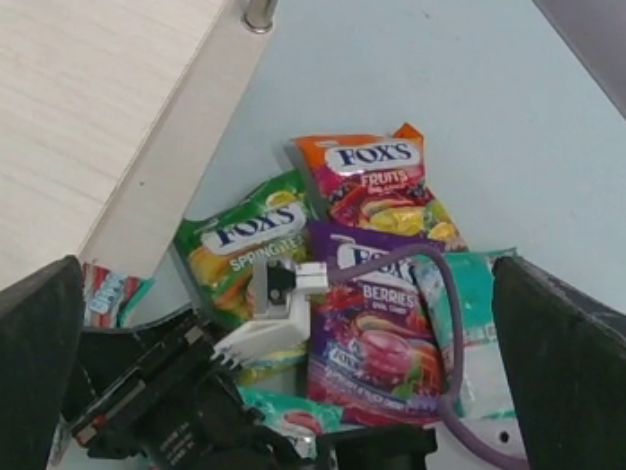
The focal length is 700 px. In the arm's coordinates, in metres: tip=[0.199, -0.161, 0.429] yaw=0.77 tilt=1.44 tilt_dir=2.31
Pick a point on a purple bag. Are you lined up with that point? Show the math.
Purple bag: pixel (382, 318)
Where the gripper would land if lowered straight down: (225, 368)
Offset right in the picture ≈ 0.178 m
Offset up in the picture ≈ 0.146 m
Picture right, in the arm's axes = (cos(yaw), sin(yaw)) = (cos(0.77), sin(0.77)) = (0.718, 0.696)
Picture up, in the arm's axes = (-sin(yaw), cos(yaw)) = (-0.696, 0.718)
Move = offset right * picture right + offset up * picture up = 0.178 * (0.718, 0.696) + 0.146 * (-0.696, 0.718) = (0.026, 0.229) m
Target = tip + move = (0.199, -0.161) + (0.026, 0.229) = (0.225, 0.068) m
Length of the move = sqrt(0.026^2 + 0.229^2) = 0.230 m
Lined up (within 0.02 m)? 0.230 >= 0.02, so no
